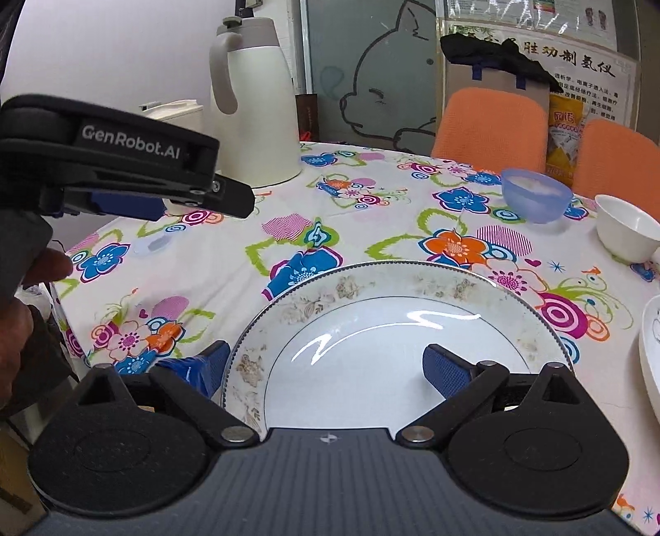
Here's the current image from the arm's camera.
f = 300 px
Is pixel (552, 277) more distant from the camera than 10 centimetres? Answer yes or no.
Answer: Yes.
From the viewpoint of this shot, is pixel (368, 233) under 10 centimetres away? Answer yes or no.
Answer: No.
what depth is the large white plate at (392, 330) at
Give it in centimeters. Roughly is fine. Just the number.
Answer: 18
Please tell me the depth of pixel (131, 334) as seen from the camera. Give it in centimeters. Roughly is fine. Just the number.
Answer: 20
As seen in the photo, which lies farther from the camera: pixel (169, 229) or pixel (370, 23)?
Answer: pixel (370, 23)
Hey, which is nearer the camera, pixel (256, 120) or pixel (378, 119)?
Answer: pixel (256, 120)
